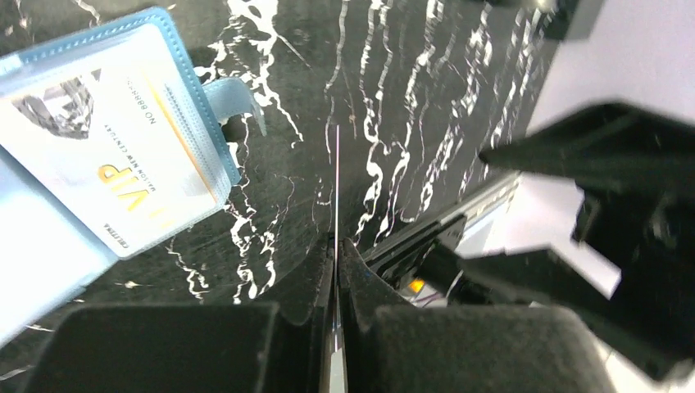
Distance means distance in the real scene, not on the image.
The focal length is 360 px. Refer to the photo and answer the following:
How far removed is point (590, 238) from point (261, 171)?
0.745 ft

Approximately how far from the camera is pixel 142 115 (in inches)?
5.91

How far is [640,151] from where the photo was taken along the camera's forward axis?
0.557ft

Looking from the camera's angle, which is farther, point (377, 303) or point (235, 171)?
point (235, 171)

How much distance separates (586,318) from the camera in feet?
0.690

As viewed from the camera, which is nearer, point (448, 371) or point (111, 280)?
point (448, 371)

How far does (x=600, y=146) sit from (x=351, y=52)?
0.159 meters

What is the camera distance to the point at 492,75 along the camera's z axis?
40.8 cm

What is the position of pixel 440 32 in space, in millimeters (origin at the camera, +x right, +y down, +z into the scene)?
(86, -144, 303)

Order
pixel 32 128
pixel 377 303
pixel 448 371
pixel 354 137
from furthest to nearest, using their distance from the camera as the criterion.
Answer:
pixel 354 137 > pixel 32 128 > pixel 377 303 > pixel 448 371

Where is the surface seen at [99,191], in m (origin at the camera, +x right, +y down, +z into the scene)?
(-0.106, -0.004, 0.155)

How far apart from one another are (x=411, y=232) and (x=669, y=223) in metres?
0.276

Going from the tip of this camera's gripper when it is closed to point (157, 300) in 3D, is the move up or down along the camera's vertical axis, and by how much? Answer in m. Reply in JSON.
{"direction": "down", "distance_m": 0.048}

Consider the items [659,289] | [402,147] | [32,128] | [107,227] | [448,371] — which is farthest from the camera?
[402,147]

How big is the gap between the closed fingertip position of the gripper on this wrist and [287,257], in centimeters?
16.2

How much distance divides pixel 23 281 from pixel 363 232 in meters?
0.271

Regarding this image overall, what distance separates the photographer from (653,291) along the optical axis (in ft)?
0.644

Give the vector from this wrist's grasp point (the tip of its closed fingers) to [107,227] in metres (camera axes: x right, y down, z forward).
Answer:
(-0.107, -0.005, 0.016)

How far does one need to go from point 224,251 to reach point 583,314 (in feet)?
0.766

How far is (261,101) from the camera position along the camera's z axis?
8.44 inches

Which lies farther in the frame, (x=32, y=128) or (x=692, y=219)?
(x=692, y=219)

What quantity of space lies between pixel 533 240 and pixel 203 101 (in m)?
0.685

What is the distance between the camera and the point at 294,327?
1.61 inches

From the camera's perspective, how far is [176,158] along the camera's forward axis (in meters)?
0.169

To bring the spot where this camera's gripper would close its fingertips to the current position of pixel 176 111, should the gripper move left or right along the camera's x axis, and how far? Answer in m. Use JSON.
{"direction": "left", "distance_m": 0.073}

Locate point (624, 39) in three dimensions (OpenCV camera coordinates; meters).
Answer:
(0.391, -0.221, 0.482)

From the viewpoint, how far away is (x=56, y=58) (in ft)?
0.431
